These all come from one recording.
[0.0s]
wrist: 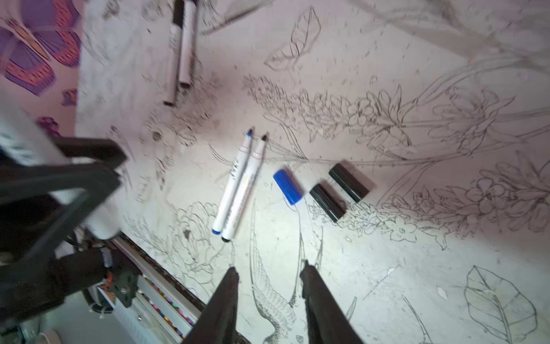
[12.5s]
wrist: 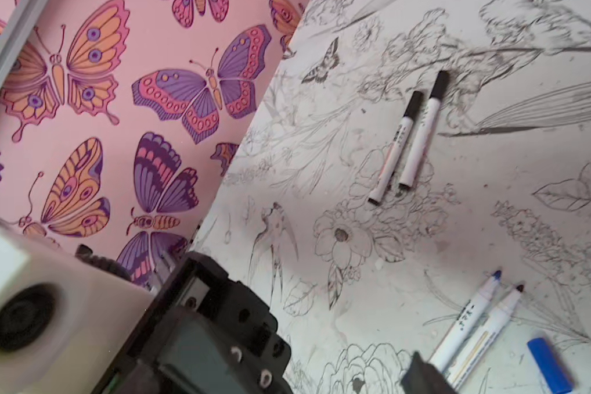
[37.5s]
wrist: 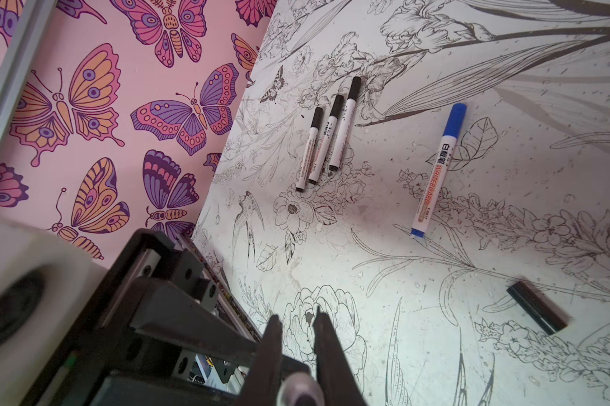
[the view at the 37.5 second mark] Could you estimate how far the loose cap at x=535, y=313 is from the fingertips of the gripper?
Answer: 19.8 centimetres from the fingertips.
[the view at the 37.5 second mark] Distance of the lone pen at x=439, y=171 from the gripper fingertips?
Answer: Close to 22.1 centimetres.
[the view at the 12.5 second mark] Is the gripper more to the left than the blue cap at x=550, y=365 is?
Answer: yes
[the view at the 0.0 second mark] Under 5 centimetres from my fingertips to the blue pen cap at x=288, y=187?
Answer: no
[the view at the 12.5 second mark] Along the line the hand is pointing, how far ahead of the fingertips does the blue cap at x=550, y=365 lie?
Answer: I'd say 12.5 centimetres.
